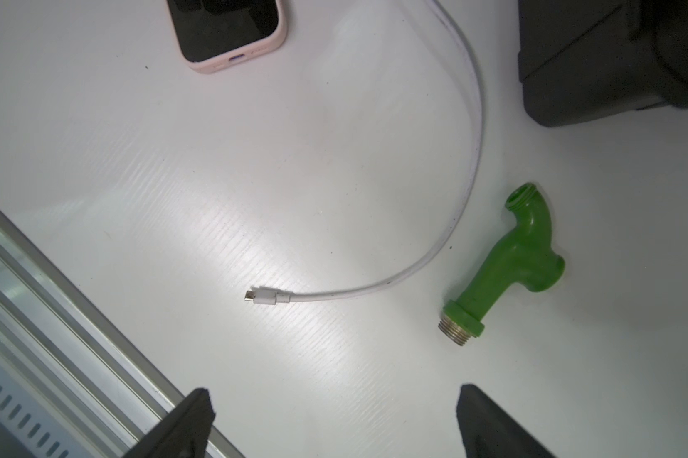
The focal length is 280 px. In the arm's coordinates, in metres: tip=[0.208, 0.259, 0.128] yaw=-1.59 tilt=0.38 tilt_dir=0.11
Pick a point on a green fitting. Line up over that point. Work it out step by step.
Green fitting: at (511, 259)
Going straight down, the gripper lands at: (341, 303)
Error right in the picture: about 0.108 m
Error up in the picture: about 0.035 m
Picture right, in the arm's axes = (cos(yaw), sin(yaw)) = (cos(-1.59), sin(-1.59)) = (-0.019, -1.000)
Picture up, in the arm's axes = (-sin(yaw), cos(yaw)) = (1.000, -0.019)
Move = error right * picture right + error up * picture up = 0.108 * (-0.019, -1.000) + 0.035 * (1.000, -0.019) = (0.033, -0.109) m
Goal = tip + move = (0.208, 0.259) + (0.033, -0.109) = (0.241, 0.150) m
Distance to move = sqrt(0.033^2 + (-0.109)^2) = 0.114 m
Lined up already (within 0.02 m)? 0.114 >= 0.02, so no
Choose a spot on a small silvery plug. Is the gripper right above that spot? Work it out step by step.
Small silvery plug: at (248, 295)
Going straight down, the gripper lands at: (341, 303)
Error right in the picture: about -0.071 m
Error up in the picture: about 0.004 m
Picture right, in the arm's axes = (cos(yaw), sin(yaw)) = (cos(-1.59), sin(-1.59)) = (-0.019, -1.000)
Picture up, in the arm's axes = (-sin(yaw), cos(yaw)) = (1.000, -0.019)
Move = error right * picture right + error up * picture up = -0.071 * (-0.019, -1.000) + 0.004 * (1.000, -0.019) = (0.005, 0.071) m
Goal = tip + move = (0.208, 0.259) + (0.005, 0.071) = (0.213, 0.330) m
Distance to move = sqrt(0.005^2 + 0.071^2) = 0.071 m
Lined up (within 0.02 m)? 0.071 >= 0.02, so no
